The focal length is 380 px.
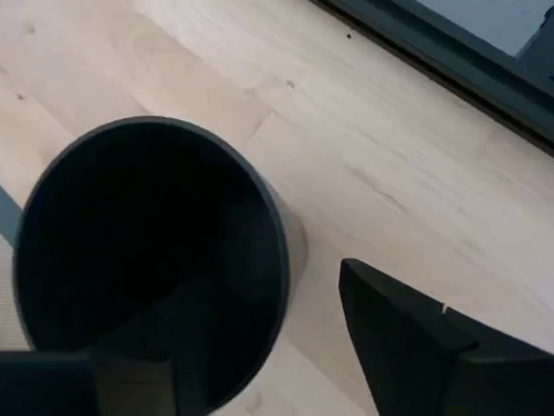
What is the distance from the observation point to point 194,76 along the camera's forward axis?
23.6 cm

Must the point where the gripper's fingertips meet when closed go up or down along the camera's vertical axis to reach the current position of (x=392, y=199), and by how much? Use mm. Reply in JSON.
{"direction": "up", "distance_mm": 24}

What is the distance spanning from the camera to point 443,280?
201mm

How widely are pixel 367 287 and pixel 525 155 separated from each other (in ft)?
0.519

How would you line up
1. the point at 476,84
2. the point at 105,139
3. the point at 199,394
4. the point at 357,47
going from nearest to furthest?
the point at 199,394, the point at 105,139, the point at 476,84, the point at 357,47

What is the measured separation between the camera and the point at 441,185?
0.205 metres

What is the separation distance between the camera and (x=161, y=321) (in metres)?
0.066

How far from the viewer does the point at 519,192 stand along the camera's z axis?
0.649 ft

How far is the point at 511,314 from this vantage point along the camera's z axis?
7.63 inches

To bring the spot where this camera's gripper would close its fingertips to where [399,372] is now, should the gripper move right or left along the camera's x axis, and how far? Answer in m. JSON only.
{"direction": "right", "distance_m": 0.023}

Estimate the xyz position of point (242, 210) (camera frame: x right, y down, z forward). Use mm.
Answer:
(-19, 2, 200)

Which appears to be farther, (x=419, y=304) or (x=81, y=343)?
(x=81, y=343)

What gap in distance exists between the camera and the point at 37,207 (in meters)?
0.099

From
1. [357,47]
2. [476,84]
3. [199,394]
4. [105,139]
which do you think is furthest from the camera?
[357,47]

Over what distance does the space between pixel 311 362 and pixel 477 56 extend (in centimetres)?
17.9

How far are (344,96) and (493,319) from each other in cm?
14.0

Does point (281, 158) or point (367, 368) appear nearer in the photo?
point (367, 368)

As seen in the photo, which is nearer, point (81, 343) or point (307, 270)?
point (81, 343)

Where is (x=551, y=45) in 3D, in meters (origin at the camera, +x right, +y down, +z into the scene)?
(0.135, -0.081, 0.197)

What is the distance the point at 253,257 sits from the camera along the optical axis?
0.659 ft

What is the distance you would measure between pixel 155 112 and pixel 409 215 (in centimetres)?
16.7

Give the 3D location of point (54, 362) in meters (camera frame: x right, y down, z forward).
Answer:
(-0.021, 0.014, 0.033)

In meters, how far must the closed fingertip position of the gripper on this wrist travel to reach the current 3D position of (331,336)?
0.115

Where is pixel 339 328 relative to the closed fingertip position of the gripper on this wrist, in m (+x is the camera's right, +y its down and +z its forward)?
(0.033, 0.047, 0.099)

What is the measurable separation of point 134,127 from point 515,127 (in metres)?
0.189

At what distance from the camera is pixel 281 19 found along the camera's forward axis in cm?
22.8

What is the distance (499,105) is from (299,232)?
0.118 m
